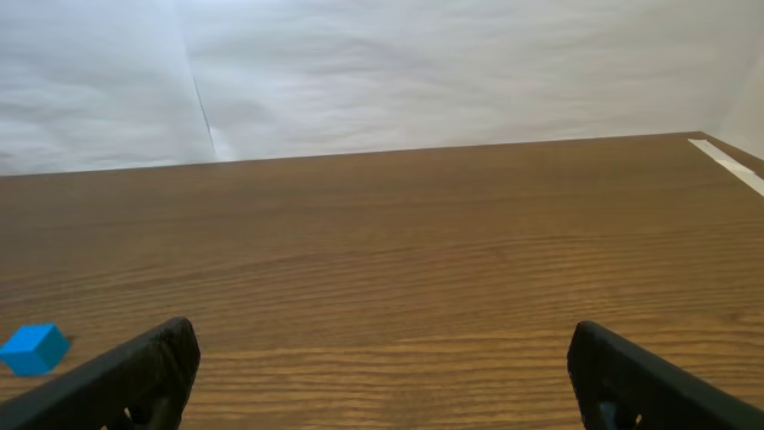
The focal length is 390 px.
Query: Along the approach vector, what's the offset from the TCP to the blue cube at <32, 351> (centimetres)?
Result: 13.0cm
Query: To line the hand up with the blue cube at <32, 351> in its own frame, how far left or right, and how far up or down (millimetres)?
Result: left by 262mm / down by 150mm
